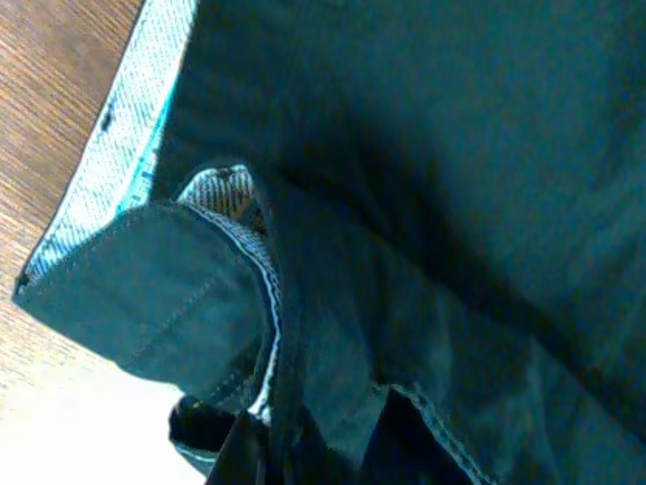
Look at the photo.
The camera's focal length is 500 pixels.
| depth reading for the spot at (x=353, y=220) (cm) | 24.3 |
| estimated 3D distance, the spot at (x=327, y=476) to the spot at (x=59, y=151) (cm) | 16.5 |
| true distance the spot at (x=353, y=220) to the spot at (x=634, y=234) (cm) | 17.5 |
| farther item, the spot at (x=634, y=234) vs the spot at (x=78, y=76) | spot at (x=634, y=234) |
| which farther the spot at (x=59, y=151) or the spot at (x=327, y=476) | spot at (x=59, y=151) |
